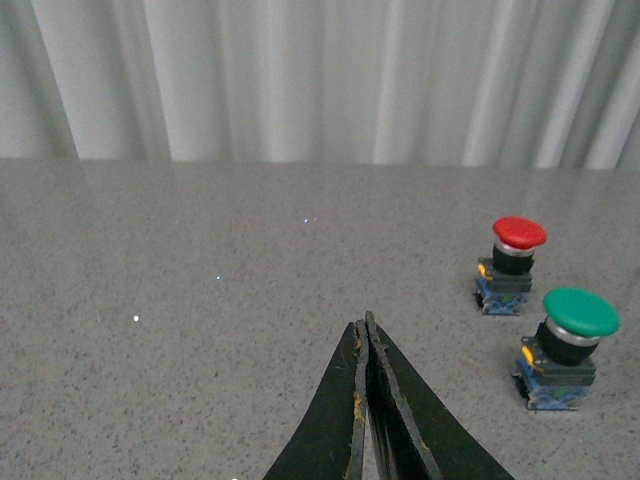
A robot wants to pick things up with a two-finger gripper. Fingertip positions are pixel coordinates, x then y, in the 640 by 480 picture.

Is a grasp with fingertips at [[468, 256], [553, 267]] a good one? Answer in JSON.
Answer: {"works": true}

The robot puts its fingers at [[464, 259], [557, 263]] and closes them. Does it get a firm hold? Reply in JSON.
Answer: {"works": true}

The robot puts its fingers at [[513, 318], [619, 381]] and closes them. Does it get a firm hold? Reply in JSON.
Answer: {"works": true}

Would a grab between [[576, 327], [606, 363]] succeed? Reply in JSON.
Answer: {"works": false, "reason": "finger_hits_object"}

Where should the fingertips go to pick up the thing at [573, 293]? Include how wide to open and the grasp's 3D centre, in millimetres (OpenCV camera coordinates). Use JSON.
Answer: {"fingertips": [[519, 343], [610, 345]], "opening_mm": 56, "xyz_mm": [149, 60, 241]}

